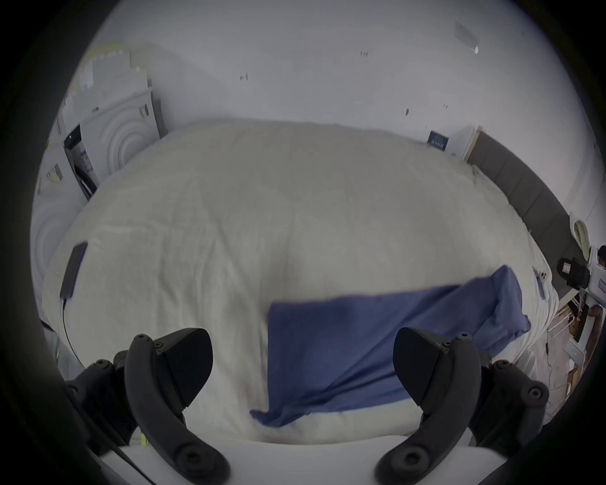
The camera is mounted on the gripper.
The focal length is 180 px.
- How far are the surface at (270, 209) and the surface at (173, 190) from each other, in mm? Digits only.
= 272
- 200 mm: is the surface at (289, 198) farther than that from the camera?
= yes
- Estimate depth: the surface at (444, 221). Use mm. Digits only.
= 383
